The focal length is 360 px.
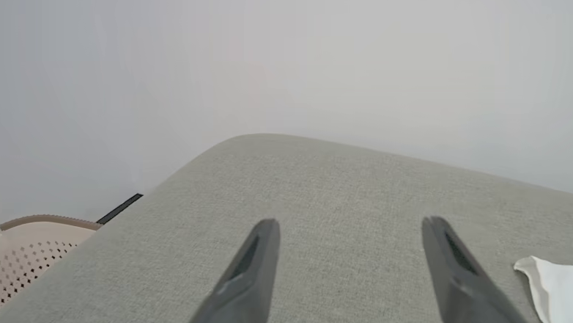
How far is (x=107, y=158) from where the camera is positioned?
2.968ft

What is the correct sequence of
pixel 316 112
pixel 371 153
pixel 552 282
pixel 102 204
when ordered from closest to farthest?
pixel 552 282 → pixel 371 153 → pixel 316 112 → pixel 102 204

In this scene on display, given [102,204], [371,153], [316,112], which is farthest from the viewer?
[102,204]

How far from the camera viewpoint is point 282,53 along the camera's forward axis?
0.645 meters

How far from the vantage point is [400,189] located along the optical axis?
39.3cm

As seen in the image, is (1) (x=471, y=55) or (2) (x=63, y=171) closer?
(1) (x=471, y=55)

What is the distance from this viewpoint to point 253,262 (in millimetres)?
86

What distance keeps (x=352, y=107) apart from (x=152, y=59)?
0.394 m

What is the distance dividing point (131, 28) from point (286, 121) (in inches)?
13.03

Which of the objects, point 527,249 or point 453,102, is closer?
point 527,249

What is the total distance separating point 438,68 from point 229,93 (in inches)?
15.25

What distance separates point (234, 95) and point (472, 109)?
0.437 m

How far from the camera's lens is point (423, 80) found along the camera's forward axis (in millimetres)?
571

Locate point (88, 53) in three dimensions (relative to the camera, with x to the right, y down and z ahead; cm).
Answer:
(-38.3, -21.1, 78.5)

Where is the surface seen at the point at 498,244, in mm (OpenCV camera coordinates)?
(196, 78, 306)

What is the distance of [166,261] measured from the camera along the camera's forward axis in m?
0.312

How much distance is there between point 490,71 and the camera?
52.5 centimetres

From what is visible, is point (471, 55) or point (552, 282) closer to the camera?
point (552, 282)

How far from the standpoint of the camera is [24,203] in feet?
2.443

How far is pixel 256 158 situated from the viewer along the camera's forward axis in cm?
47.5

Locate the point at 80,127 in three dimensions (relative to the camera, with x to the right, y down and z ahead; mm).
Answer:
(-424, -70, 833)

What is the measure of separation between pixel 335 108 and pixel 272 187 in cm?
29.6

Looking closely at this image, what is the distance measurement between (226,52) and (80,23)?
29.4 cm
